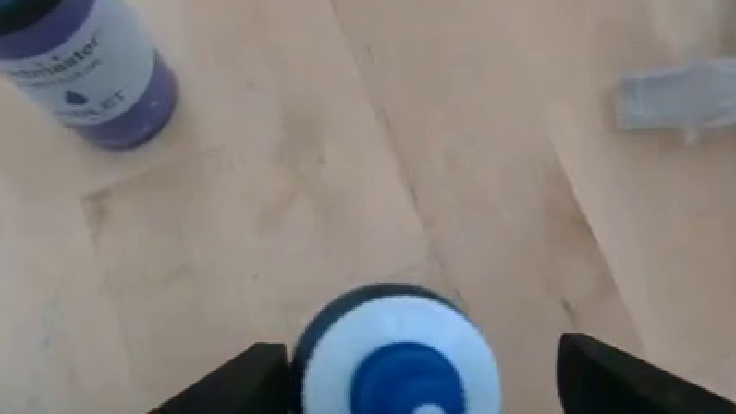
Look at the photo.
* **end effector tip to the blue-tipped bottle at column 398, row 392 distance (centimeters):** 3.2
